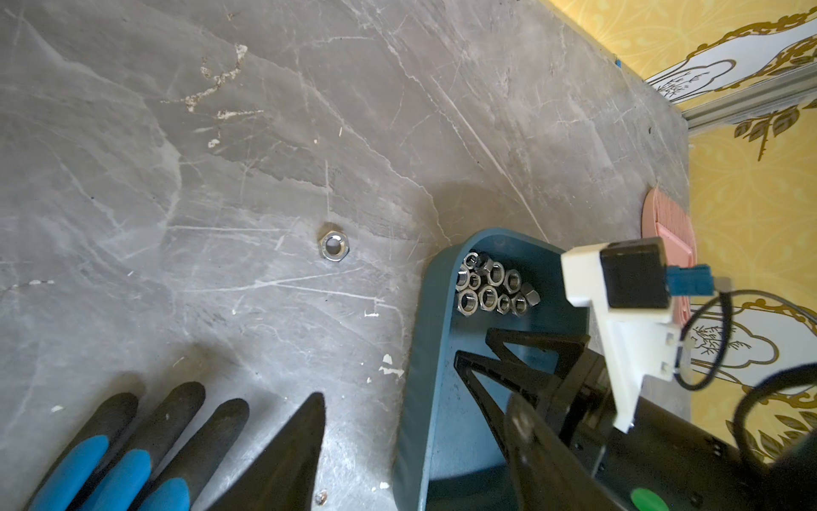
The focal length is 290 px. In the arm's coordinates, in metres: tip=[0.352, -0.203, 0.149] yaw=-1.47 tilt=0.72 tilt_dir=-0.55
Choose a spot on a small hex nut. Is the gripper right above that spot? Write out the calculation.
Small hex nut: pixel (503, 302)
Spot straight below the gripper: (323, 331)
Offset right in the image ≈ 0.185 m
Offset up in the image ≈ 0.013 m
Image right, in the arm's axes = (cos(yaw), sin(yaw)) = (cos(-1.47), sin(-1.47)) = (0.101, -0.995)
Image up, in the arm's axes = (-sin(yaw), cos(yaw)) = (0.995, 0.101)
Move = offset right × image right + offset up × image up = 0.185 × (0.101, -0.995) + 0.013 × (0.995, 0.101) = (0.032, -0.183) m
Target = tip + move = (0.352, -0.203) + (0.032, -0.183) = (0.384, -0.386) m
Length of the move = √(0.032² + (-0.183)²) = 0.186 m
Lined up (within 0.02 m)? 0.186 ≥ 0.02, so no
